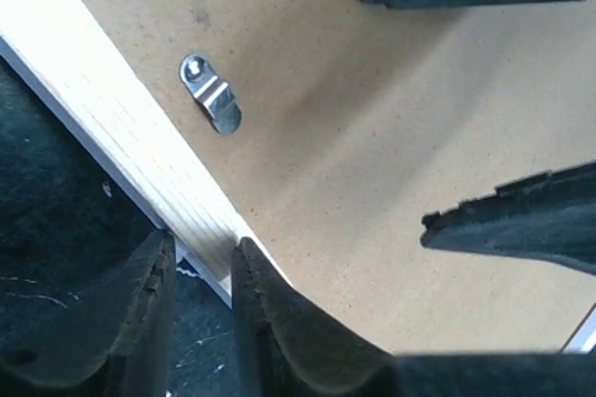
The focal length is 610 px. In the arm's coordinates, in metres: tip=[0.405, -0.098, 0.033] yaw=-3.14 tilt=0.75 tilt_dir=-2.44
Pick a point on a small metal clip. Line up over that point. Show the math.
Small metal clip: pixel (210, 88)
Where the gripper would land: (200, 242)
Offset right in the image ~ 0.006 m
Offset up in the image ~ 0.037 m
Image right, in the arm's axes = (cos(yaw), sin(yaw)) = (cos(-3.14), sin(-3.14)) = (-1.000, -0.002)
Image up, in the arm's axes = (-sin(yaw), cos(yaw)) = (0.002, -1.000)
Move = offset right * image right + offset up * image up = 0.006 * (-1.000, -0.002) + 0.037 * (0.002, -1.000) = (-0.006, -0.037) m
Target = tip + move = (0.405, -0.098) + (-0.006, -0.037) = (0.399, -0.135) m
Length of the move = sqrt((-0.006)**2 + (-0.037)**2) = 0.037 m
Lined up before the move (within 0.02 m)? 0.037 >= 0.02, so no
